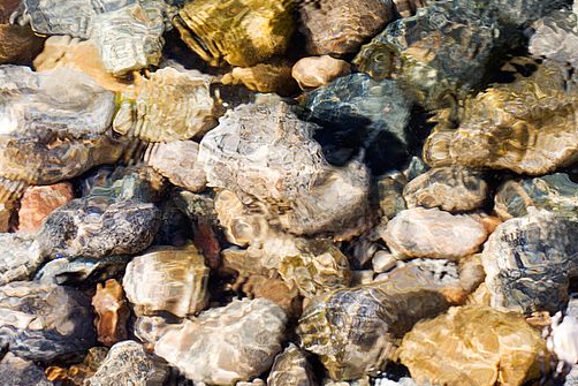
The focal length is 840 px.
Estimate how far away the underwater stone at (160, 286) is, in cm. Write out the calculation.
Endpoints: (121, 280), (209, 280)
Physical size ≈ 29.3 cm
Apparent size = 209 − 121 = 88 px
Distance = focal length × physical size ÷ apparent size = 840 × 29.3 ÷ 88 = 279.7 cm
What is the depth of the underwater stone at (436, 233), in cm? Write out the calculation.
Endpoints: (380, 231), (489, 234)
Physical size ≈ 37.0 cm
Apparent size = √((489 − 380)² + (234 − 231)²) = 109 px
Distance = focal length × physical size ÷ apparent size = 840 × 37.0 ÷ 109 = 285.1 cm
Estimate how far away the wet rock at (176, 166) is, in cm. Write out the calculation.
Endpoints: (146, 165), (202, 165)
Physical size ≈ 20.6 cm
Apparent size = 202 − 146 = 56 px
Distance = focal length × physical size ÷ apparent size = 840 × 20.6 ÷ 56 = 309.0 cm
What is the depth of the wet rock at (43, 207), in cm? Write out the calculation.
Endpoints: (16, 230), (70, 183)
Physical size ≈ 26.0 cm
Apparent size = √((70 − 16)² + (230 − 183)²) = 72 px
Distance = focal length × physical size ÷ apparent size = 840 × 26.0 ÷ 72 = 303.3 cm
